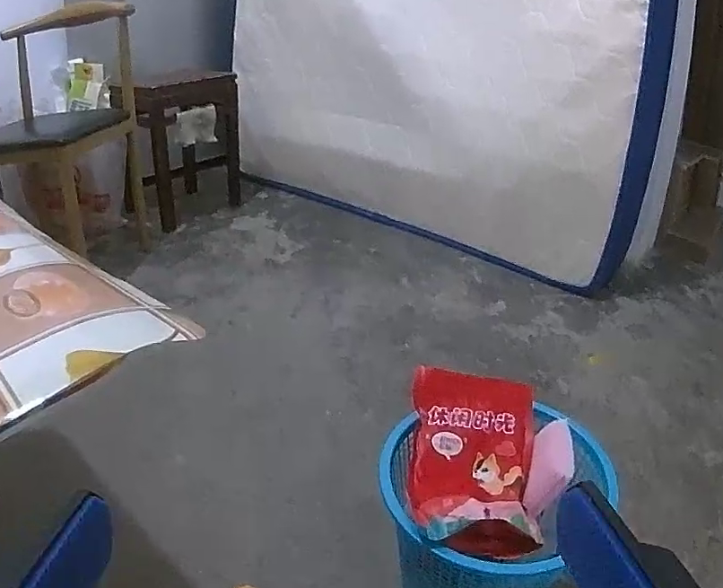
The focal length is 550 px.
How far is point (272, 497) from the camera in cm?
75.0

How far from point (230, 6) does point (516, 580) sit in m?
2.162

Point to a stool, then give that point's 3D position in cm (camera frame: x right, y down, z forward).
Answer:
[186, 81], at (-49.7, -62.6, 146.4)

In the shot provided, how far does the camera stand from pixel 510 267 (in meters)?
1.423

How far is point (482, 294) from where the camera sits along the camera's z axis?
51.65 inches

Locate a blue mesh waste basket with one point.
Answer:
[481, 580]

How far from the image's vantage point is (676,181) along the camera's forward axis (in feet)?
5.325

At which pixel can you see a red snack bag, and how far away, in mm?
(472, 459), 533 mm

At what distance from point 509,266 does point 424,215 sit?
0.284 metres

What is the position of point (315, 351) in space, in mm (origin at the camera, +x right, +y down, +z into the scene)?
(-91, 113, 1085)

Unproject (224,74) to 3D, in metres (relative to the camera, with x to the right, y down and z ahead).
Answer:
(-0.405, -0.673, 1.555)

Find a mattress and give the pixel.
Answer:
(454,10)

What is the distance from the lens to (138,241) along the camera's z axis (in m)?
1.493

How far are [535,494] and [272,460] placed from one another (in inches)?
17.98

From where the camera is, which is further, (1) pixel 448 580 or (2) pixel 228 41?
(2) pixel 228 41

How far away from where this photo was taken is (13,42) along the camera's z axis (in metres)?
1.854

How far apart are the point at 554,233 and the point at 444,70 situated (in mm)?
516

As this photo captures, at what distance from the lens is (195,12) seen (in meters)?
1.860

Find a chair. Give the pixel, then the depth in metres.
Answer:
(50, 136), 1.071 metres

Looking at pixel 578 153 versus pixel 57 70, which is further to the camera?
pixel 57 70

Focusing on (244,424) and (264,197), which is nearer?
(244,424)

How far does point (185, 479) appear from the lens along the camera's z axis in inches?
30.29
